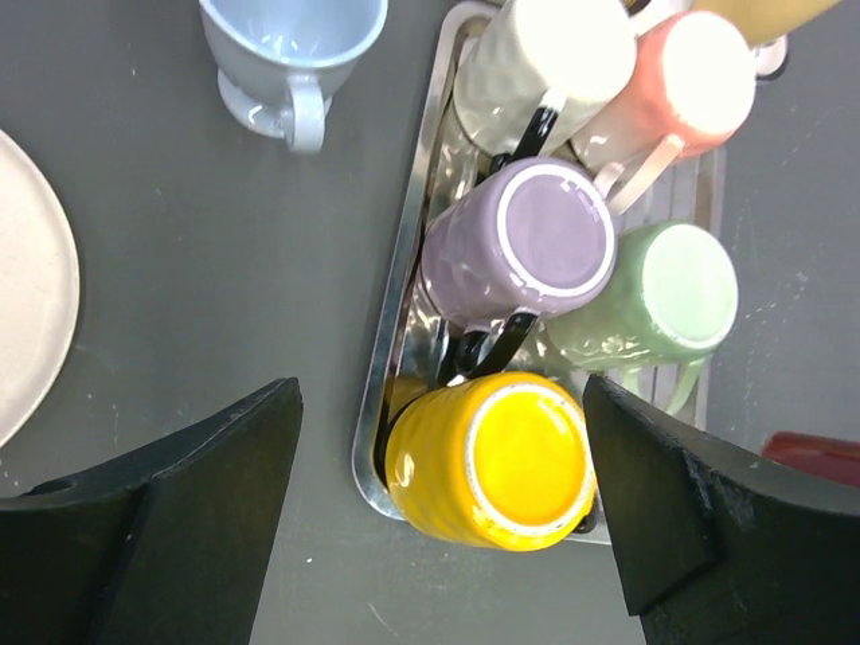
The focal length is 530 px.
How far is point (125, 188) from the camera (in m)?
0.277
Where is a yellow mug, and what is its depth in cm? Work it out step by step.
Location: (488, 460)
Endpoints: (472, 380), (504, 549)
Size in pixels = sqrt((504 - 472)^2 + (549 - 380)^2) = 172 px
Actual size ≈ 7.6 cm
Depth = focal length * actual size / size in pixels = 530 * 7.6 / 172 = 23.4 cm
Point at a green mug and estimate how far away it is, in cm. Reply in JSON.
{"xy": [664, 309], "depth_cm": 28.5}
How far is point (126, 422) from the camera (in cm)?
26.4
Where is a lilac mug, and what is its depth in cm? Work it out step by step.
Location: (520, 251)
Endpoints: (473, 190), (567, 311)
Size in pixels = sqrt((567 - 473)^2 + (311 - 190)^2) = 153 px
Actual size ≈ 7.9 cm
Depth = focal length * actual size / size in pixels = 530 * 7.9 / 153 = 27.4 cm
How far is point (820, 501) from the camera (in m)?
0.064
